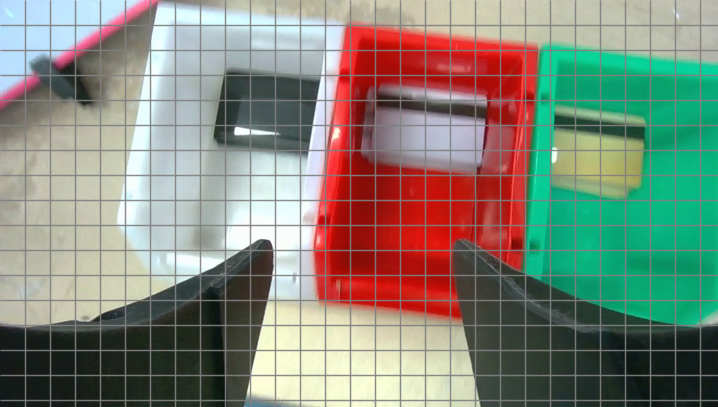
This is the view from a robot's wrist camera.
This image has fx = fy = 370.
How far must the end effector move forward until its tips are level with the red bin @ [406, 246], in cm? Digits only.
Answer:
7.7
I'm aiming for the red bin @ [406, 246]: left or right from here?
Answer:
right
